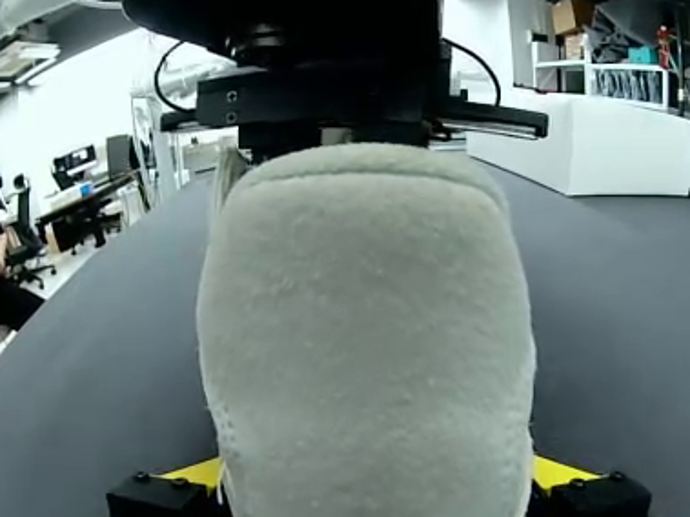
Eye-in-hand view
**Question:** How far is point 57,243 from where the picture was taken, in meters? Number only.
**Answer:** 3.823

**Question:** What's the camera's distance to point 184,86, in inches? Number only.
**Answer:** 65.9

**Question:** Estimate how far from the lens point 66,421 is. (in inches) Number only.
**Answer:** 6.8

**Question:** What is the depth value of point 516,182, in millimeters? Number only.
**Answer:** 545

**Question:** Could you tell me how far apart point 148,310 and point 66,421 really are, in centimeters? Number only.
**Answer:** 13.0

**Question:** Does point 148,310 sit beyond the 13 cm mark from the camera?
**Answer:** Yep

